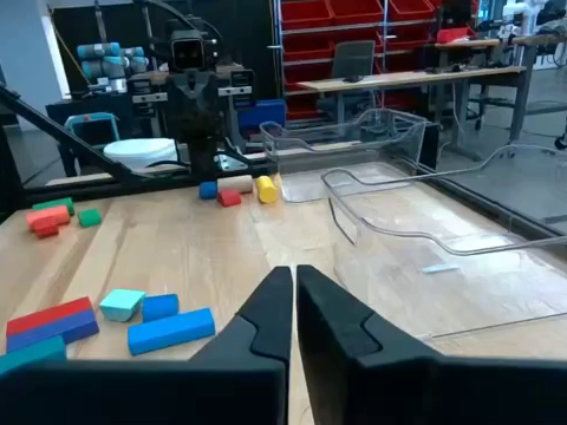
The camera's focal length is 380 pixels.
The distance from the camera to pixel (254, 53) is 3.95 metres.
The distance from the camera to pixel (183, 196) is 0.68 metres.
The distance from the camera to pixel (102, 60) is 2.37 metres.
The distance from the camera to pixel (25, 255) is 0.51 metres.
The distance from the camera to pixel (31, 60) is 3.49 metres.
The distance from the camera to pixel (432, 248) is 0.46 metres.
